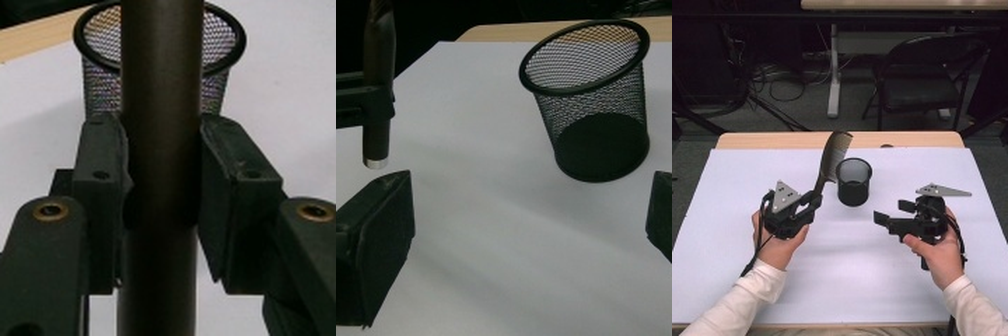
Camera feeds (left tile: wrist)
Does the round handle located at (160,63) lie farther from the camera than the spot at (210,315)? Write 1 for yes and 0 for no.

0

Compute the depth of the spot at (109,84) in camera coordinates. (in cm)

about 20.4 cm

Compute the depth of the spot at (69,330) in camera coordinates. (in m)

about 0.049 m

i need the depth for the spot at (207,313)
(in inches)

about 8.6 in

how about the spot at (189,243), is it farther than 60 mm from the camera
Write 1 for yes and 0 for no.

1

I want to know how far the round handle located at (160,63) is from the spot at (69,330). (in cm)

about 5.4 cm

